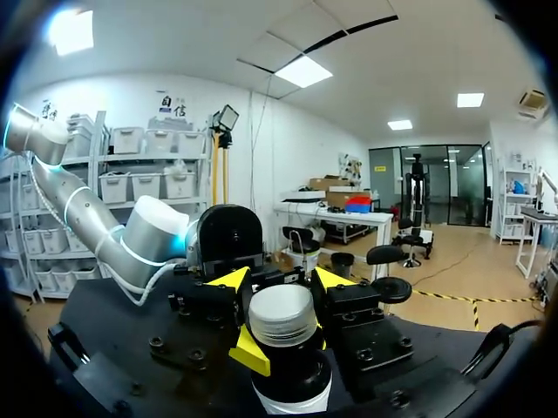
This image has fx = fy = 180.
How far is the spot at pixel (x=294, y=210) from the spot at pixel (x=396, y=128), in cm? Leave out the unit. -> 335.4
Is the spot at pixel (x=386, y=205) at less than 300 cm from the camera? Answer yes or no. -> no
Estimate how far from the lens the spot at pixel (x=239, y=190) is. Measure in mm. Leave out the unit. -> 2414
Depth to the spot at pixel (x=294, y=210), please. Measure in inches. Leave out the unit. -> 86.5
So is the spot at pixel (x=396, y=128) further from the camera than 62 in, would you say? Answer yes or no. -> yes
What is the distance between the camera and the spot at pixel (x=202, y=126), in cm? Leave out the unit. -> 200.1
